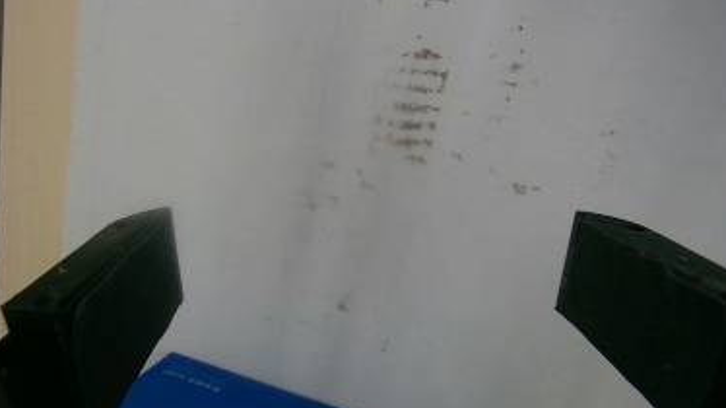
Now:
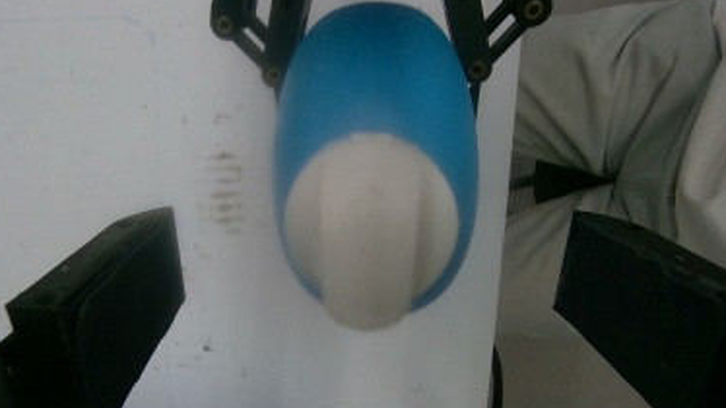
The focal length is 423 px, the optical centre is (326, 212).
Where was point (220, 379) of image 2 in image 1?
[349, 349]
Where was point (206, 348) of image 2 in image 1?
[341, 307]
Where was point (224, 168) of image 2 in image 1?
[423, 71]
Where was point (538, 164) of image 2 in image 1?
out of view
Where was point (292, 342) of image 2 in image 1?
[459, 321]
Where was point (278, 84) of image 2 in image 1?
moved
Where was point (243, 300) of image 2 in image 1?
[406, 253]
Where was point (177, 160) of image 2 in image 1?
[359, 51]
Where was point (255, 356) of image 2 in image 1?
[404, 328]
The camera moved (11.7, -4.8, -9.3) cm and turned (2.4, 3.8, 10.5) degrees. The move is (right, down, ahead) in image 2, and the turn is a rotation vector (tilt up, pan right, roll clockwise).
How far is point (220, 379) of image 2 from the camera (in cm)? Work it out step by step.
In image 1: (349, 349)
Lens distortion: small
Corrected for the turn = (349, 349) rotated by (-2.4, -3.8, -10.5) degrees = (348, 364)
Parallax in x = 348 - 220 = 128 px
Pixels from centre = 348 - 326 = 22 px
Depth = (focal length * move right - pixels from centre * move ahead) / parallax = (423 * 11.7 - 22 * (-9.3)) / 128 = (4949.1 - (-204.6)) / 128 = 5153.7 / 128 = 40.3 cm
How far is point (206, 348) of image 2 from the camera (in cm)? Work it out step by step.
In image 1: (341, 307)
Lens distortion: small
Corrected for the turn = (341, 307) rotated by (-2.4, -3.8, -10.5) degrees = (332, 324)
Parallax in x = 332 - 206 = 126 px
Pixels from centre = 332 - 326 = 6 px
Depth = (focal length * move right - pixels from centre * move ahead) / parallax = (423 * 11.7 - 6 * (-9.3)) / 126 = (4949.1 - (-55.8)) / 126 = 5004.9 / 126 = 39.7 cm
